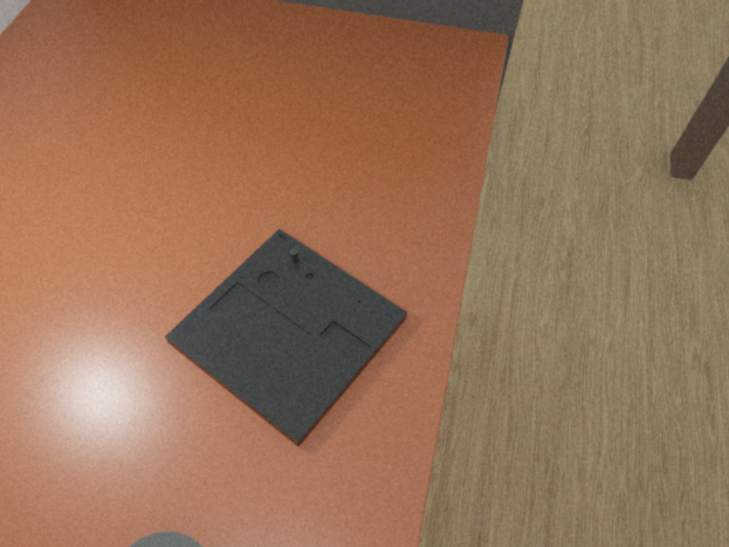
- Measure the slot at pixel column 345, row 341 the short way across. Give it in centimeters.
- 3 cm
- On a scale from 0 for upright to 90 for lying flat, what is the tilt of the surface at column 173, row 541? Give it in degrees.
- 90 degrees
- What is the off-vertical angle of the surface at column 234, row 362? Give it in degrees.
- 90 degrees
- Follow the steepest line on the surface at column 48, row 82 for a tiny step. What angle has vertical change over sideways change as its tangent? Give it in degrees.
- 0 degrees
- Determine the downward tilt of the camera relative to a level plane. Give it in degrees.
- 56 degrees
